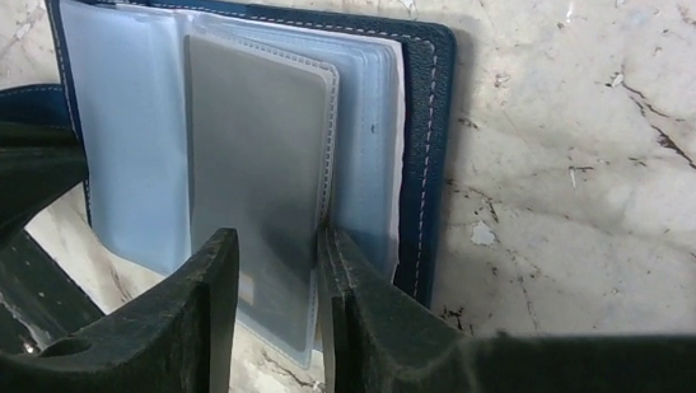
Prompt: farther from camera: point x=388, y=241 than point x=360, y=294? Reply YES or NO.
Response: YES.

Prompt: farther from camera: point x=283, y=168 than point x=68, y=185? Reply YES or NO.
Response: NO.

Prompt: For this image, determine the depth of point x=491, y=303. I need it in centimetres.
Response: 14.0 centimeters.

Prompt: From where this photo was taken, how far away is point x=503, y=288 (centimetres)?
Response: 13.7 centimeters.

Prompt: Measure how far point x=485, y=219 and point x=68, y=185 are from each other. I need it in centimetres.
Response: 16.3 centimeters.

